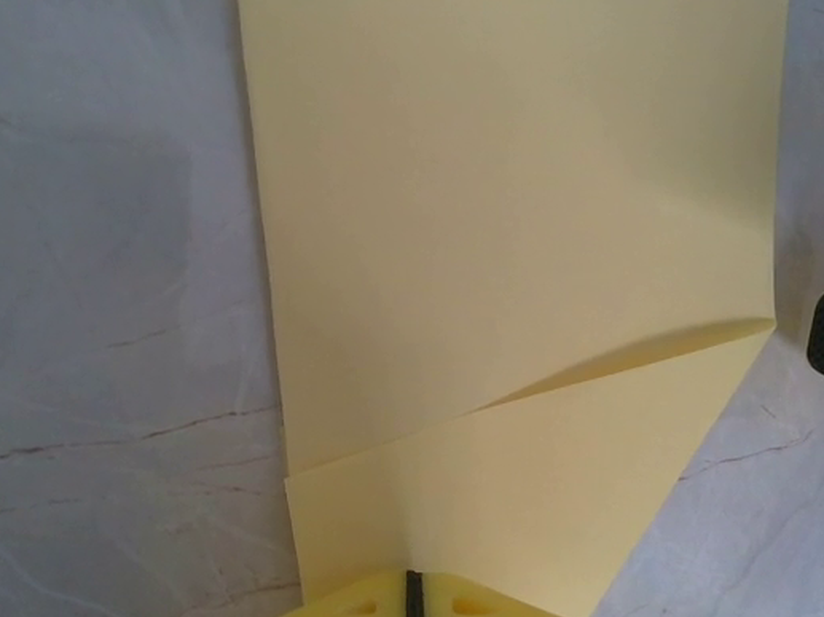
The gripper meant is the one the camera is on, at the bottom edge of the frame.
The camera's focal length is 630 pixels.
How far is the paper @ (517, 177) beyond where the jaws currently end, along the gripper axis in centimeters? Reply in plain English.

2.8 cm more.

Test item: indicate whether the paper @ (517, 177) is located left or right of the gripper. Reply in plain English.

The paper @ (517, 177)? right.

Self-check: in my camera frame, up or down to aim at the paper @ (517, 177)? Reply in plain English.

Needs to go up.

